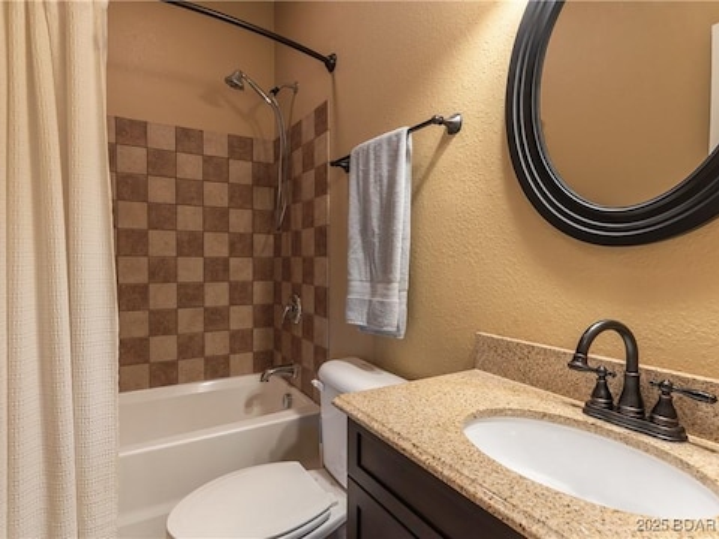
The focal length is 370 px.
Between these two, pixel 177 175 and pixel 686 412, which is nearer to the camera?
pixel 686 412

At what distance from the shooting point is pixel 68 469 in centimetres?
89

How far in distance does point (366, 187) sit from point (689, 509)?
104cm

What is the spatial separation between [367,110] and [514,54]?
0.65 m

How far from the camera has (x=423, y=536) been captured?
60 cm

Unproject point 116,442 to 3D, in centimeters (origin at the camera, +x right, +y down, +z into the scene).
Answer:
(-67, 47, 98)

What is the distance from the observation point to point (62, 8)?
903 millimetres

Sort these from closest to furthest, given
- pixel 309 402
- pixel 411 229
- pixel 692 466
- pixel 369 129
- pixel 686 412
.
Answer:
pixel 692 466 → pixel 686 412 → pixel 411 229 → pixel 369 129 → pixel 309 402

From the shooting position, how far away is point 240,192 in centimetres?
213

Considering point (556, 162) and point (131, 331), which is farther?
point (131, 331)

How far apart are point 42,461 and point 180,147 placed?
1570mm

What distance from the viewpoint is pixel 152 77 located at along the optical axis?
188 cm

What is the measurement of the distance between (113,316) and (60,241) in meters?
0.23

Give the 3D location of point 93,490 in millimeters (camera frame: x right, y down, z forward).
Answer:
(-702, 582, 932)

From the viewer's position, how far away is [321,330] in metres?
1.76

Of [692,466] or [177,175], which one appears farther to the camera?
[177,175]

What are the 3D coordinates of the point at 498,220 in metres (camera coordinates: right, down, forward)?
(0.35, -0.13, 0.98)

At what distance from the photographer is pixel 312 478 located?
4.06 ft

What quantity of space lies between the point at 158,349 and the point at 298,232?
0.97 metres

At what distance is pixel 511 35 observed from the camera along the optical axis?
3.13 feet

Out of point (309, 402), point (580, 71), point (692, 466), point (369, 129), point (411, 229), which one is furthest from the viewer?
point (309, 402)

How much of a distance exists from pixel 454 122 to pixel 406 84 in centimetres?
31

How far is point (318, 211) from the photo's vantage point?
180 cm
